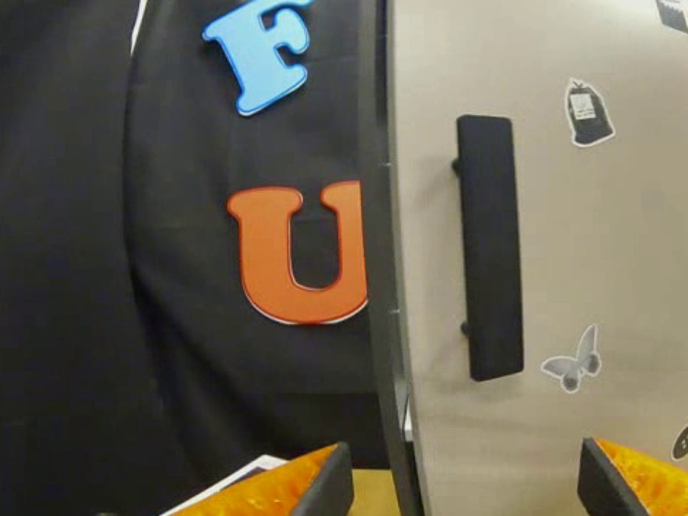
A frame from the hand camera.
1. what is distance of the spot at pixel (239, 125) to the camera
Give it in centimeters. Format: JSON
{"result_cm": 88}
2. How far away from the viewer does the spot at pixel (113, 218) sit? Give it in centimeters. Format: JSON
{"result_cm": 84}
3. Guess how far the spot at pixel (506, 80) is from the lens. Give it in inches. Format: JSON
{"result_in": 9}
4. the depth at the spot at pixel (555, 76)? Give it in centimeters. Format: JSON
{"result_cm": 24}
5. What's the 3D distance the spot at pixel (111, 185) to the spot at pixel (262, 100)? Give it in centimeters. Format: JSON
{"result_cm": 37}
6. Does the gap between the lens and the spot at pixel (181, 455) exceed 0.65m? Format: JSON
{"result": true}
